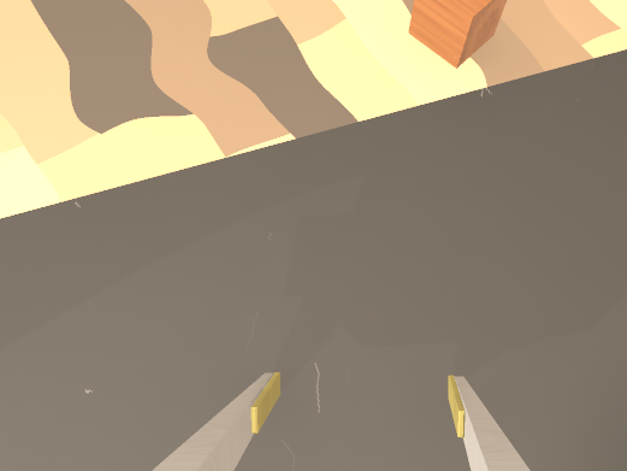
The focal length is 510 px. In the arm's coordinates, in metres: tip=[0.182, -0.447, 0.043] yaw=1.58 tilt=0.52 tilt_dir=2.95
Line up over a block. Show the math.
Block: at (457, 12)
Going straight down, the gripper lands at: (362, 387)
Offset right in the picture ≈ 0.032 m
Offset up in the picture ≈ 0.143 m
Picture right, in the arm's axes = (cos(yaw), sin(yaw)) = (cos(1.58), sin(1.58)) = (-0.009, 1.000)
Picture up, in the arm's axes = (-sin(yaw), cos(yaw)) = (-1.000, -0.009)
Move = offset right · picture right + offset up · picture up = 0.032 · (-0.009, 1.000) + 0.143 · (-1.000, -0.009) = (-0.143, 0.031) m
Goal = tip + move = (0.182, -0.447) + (-0.143, 0.031) = (0.039, -0.416) m
Length of the move = √((-0.143)² + 0.031²) = 0.146 m
Lined up before the move (within 0.02 m)? 0.146 ≥ 0.02, so no
